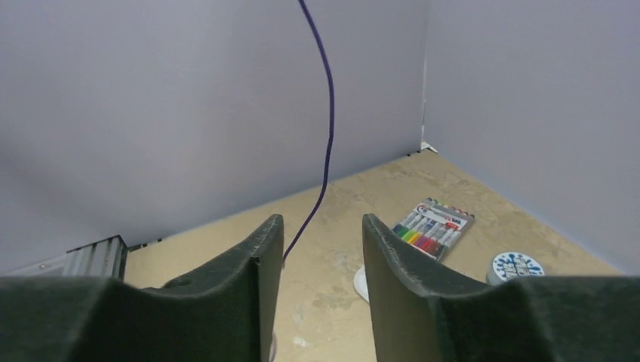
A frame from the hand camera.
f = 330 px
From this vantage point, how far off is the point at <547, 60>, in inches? Around 18.8 inches.
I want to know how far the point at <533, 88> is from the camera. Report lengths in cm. The depth is 51.3 centimeters.
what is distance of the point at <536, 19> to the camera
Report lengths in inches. Estimated at 18.7 inches.
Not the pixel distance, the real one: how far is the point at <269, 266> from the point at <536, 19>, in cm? It's about 56.3 centimeters.
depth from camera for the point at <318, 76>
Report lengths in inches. The camera is 26.0 inches from the point at <318, 76>.
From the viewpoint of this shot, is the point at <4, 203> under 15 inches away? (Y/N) N
